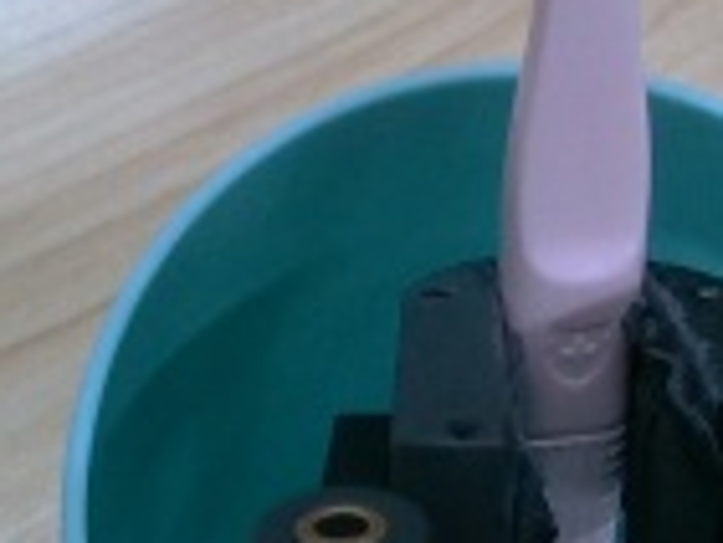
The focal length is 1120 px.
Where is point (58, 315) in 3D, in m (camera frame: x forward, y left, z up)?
(0.207, 0.054, -0.008)

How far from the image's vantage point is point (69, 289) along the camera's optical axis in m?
0.21

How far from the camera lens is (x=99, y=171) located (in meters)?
0.22

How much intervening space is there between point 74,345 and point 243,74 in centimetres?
6.9

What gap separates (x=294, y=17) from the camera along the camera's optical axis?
0.25m

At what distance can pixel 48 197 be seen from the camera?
0.22 metres

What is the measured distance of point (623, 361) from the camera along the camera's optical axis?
9.6 centimetres

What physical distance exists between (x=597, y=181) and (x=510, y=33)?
16.4cm

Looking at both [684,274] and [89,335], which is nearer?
[684,274]

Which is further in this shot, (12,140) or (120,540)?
(12,140)

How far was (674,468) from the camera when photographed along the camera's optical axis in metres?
0.09

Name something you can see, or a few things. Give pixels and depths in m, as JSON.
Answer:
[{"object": "teal mug", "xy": [166, 320], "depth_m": 0.107}]

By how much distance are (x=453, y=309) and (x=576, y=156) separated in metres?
0.02

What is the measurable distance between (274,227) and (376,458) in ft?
0.12

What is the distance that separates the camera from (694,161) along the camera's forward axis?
0.390 ft

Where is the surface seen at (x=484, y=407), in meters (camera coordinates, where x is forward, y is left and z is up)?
(0.082, -0.009, -0.010)

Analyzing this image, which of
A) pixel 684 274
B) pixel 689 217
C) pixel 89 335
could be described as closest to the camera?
pixel 684 274

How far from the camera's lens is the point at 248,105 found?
0.23m
